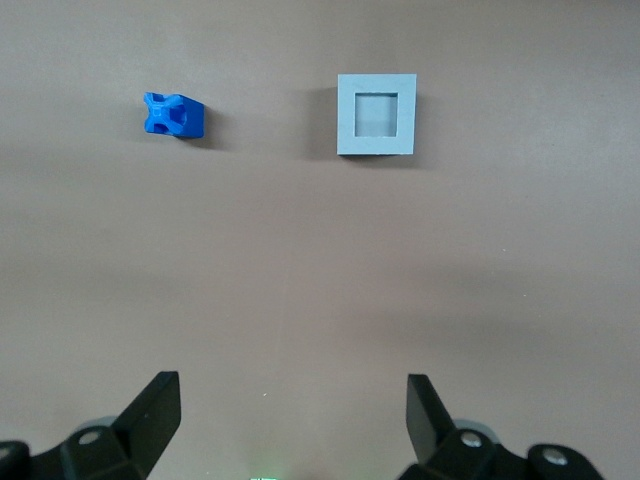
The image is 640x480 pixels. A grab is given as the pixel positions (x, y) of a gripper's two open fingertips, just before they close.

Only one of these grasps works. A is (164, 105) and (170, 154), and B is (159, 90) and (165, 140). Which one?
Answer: B

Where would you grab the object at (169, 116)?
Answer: [[164, 89], [177, 141]]

